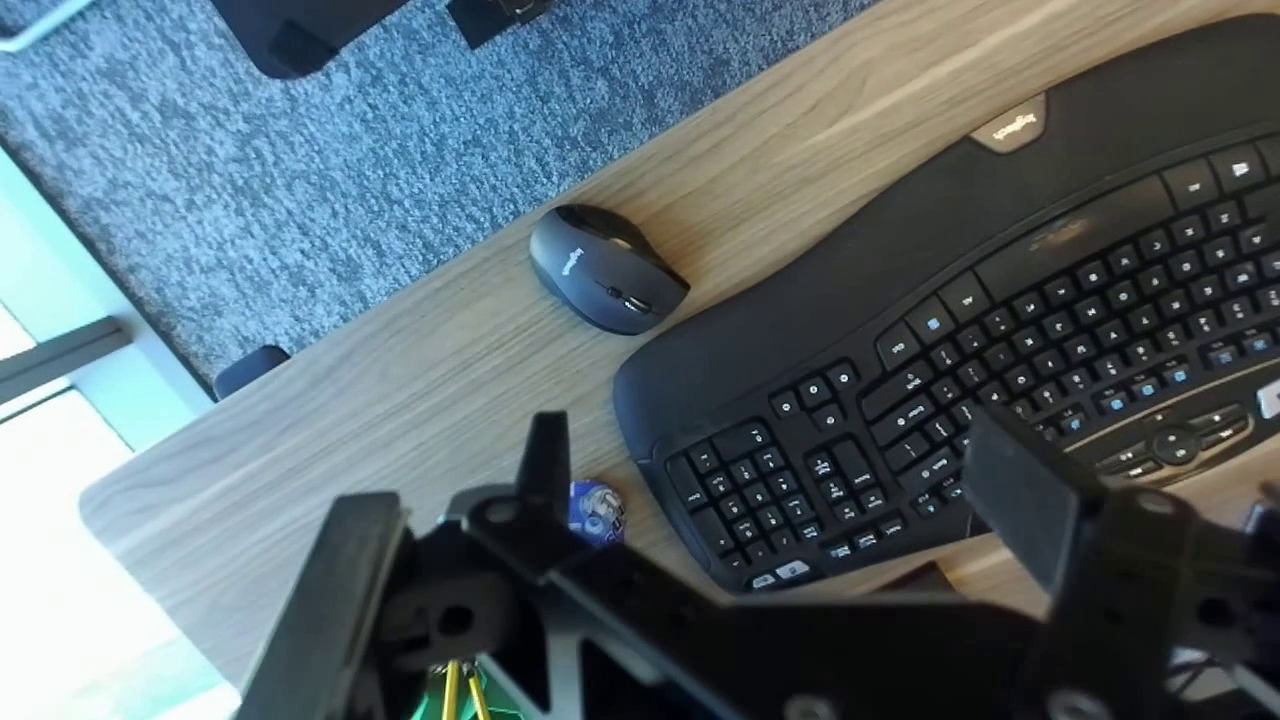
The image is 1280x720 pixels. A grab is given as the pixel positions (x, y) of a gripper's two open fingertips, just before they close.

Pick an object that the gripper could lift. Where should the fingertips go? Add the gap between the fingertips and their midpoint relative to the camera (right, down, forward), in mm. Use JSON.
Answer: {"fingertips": [[570, 317], [644, 215]], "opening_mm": 85, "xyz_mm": [-21, -61, 485]}

